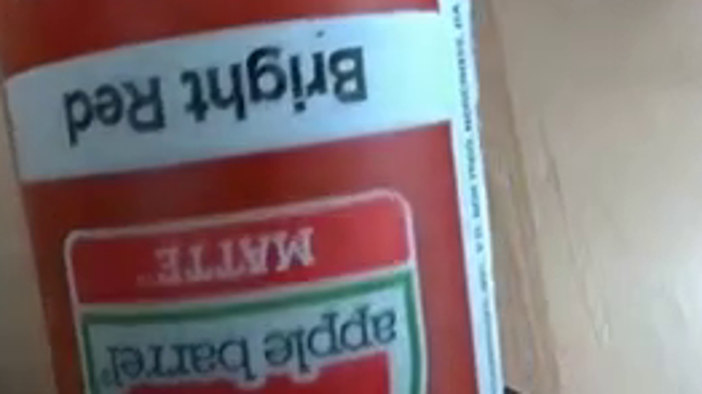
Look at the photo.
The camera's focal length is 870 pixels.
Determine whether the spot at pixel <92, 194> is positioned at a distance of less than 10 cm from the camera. yes
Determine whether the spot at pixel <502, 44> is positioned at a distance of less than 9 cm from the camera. no
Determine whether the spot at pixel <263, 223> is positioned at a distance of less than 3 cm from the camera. no
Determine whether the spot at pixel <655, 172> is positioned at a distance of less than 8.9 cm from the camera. no
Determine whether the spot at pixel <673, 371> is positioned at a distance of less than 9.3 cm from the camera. no
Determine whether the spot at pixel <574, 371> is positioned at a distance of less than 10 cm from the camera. no
